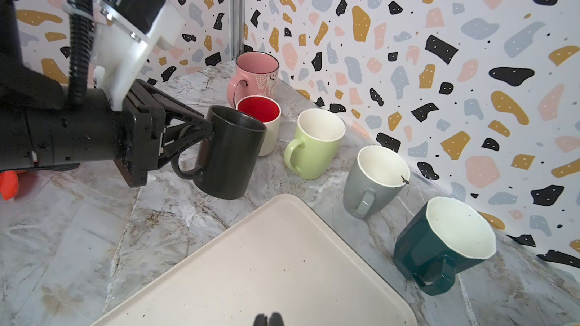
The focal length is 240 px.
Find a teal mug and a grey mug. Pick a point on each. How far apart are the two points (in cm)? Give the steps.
Teal mug: at (433, 232), depth ≈ 29.3 cm
Grey mug: at (392, 175), depth ≈ 38.6 cm
Gap across the image ≈ 6.9 cm
Depth gap = 38.6 - 29.3 = 9.3 cm
Total distance = √(gap across the image² + depth gap²) = √(6.9² + 9.3²) = 11.6 cm
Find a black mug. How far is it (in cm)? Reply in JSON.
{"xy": [229, 153], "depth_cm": 29.8}
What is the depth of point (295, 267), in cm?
36.1
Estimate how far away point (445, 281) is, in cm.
27.5
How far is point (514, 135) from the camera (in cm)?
40.2
